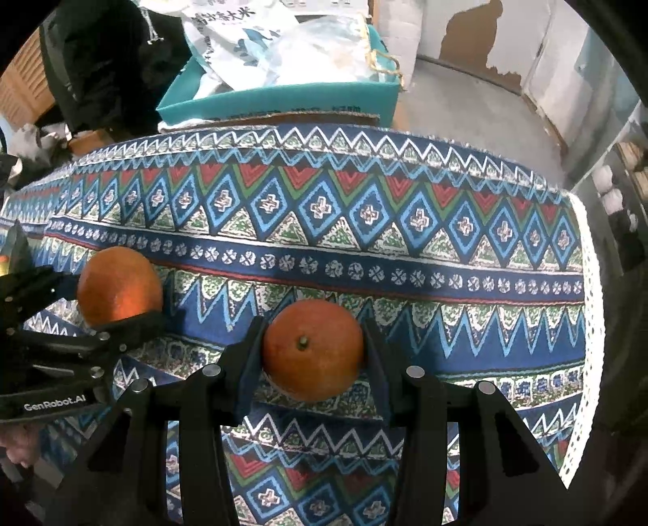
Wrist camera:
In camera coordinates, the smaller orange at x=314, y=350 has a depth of 4 inches.
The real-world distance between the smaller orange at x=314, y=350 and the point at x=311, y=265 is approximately 3 inches.
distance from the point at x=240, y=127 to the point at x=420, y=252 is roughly 7 inches
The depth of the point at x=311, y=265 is 6 inches.
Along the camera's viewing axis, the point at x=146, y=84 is 14 inches out.
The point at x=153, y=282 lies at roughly 5 inches from the camera.
